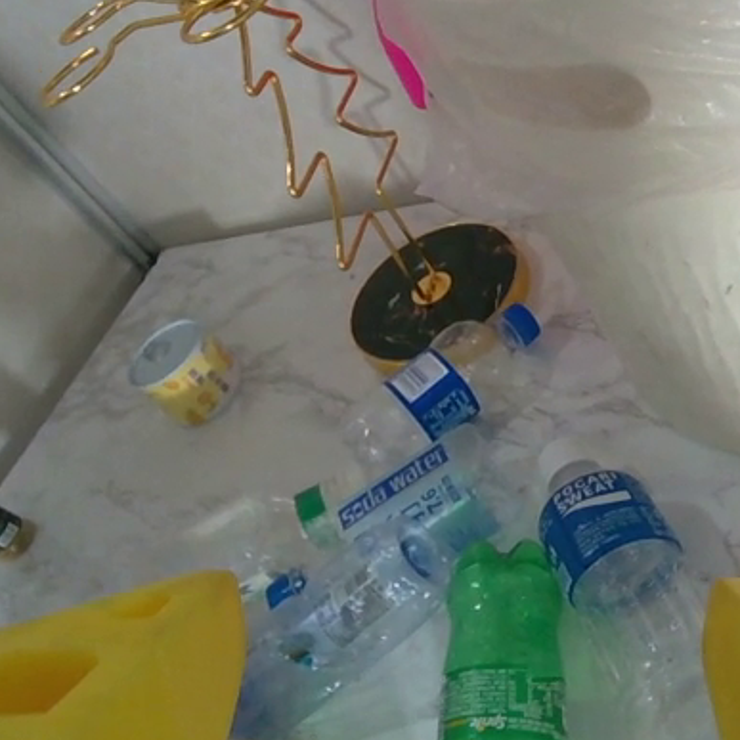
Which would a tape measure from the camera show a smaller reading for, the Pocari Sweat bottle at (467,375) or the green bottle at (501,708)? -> the green bottle
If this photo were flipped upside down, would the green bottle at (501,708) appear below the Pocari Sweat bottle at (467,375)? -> no
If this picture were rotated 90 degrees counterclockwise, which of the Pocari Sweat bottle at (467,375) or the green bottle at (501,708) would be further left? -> the Pocari Sweat bottle
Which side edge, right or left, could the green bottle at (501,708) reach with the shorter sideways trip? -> right
